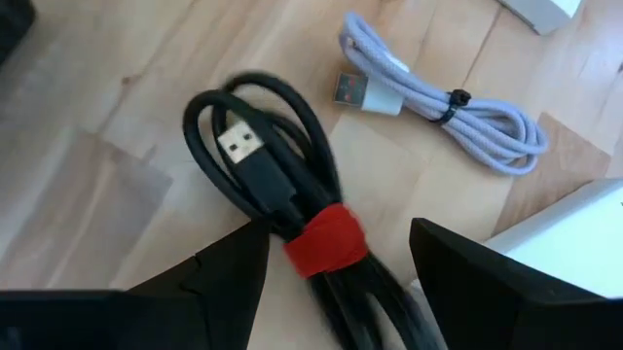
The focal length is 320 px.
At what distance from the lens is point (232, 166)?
0.11 metres

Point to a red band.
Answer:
(326,241)

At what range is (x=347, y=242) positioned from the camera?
0.342ft

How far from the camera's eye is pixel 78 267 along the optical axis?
112mm

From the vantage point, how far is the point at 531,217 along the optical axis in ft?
0.48

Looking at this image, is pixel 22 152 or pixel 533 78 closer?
pixel 22 152

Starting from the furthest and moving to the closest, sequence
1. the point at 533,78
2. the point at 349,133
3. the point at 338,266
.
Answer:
1. the point at 533,78
2. the point at 349,133
3. the point at 338,266

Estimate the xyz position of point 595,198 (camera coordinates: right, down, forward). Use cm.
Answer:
(12.5, 0.9, 13.9)

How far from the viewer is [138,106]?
0.396ft

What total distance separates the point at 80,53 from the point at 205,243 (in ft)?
0.28

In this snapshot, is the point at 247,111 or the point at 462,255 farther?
the point at 247,111

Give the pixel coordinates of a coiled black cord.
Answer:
[282,166]

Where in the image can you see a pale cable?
[460,113]

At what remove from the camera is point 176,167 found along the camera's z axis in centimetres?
12.1

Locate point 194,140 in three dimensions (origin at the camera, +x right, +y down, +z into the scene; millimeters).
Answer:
(-43, -14, 114)

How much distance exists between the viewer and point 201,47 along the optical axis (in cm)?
12.7

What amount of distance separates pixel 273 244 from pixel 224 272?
5.9 cm

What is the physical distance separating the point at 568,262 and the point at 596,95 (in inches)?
3.75

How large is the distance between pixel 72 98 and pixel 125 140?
24 millimetres

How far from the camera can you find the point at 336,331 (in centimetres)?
12.4
